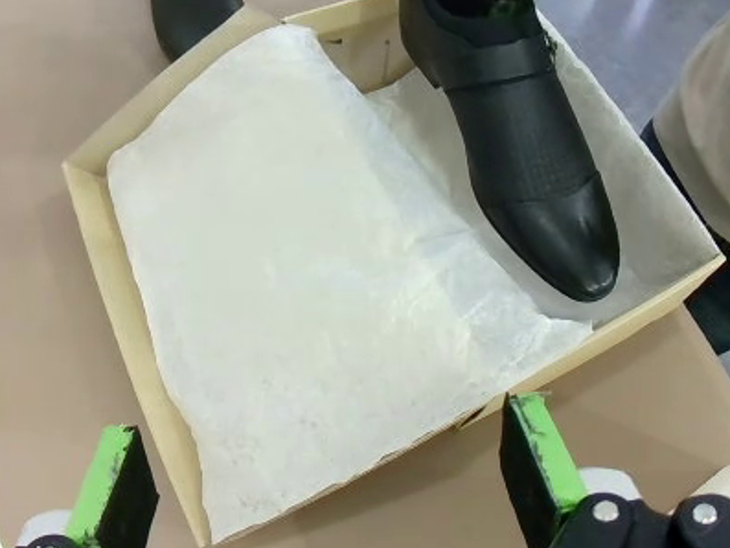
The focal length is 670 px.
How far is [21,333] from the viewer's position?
0.49 m

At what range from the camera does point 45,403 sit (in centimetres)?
46.6

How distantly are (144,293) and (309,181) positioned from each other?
0.17m

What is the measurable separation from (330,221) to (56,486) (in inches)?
11.10

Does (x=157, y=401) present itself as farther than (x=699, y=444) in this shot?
No

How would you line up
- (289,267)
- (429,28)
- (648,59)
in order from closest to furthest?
(429,28) → (289,267) → (648,59)

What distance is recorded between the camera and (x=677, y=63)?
6.554 feet

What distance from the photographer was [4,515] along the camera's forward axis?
423 mm

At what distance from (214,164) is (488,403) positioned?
0.884 ft

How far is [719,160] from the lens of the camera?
2.084 ft

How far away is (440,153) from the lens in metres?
0.60

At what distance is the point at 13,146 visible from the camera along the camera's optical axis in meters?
0.56

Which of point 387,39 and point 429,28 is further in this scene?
point 387,39

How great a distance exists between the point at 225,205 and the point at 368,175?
115 mm

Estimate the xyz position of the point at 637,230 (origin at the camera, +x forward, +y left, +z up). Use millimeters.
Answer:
(527, -229, 34)

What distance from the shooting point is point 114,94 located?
23.62 inches

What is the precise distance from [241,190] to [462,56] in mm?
187

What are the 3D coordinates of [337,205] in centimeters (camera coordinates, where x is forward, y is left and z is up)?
(44.2, 1.8, 4.6)

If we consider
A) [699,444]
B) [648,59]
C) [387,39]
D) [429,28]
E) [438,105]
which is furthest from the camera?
[648,59]

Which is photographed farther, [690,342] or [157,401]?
[690,342]

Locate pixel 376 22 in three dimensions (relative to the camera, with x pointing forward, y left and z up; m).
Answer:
(0.542, -0.011, 0.214)

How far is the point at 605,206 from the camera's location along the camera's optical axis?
0.41 meters

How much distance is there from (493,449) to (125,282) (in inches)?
12.23
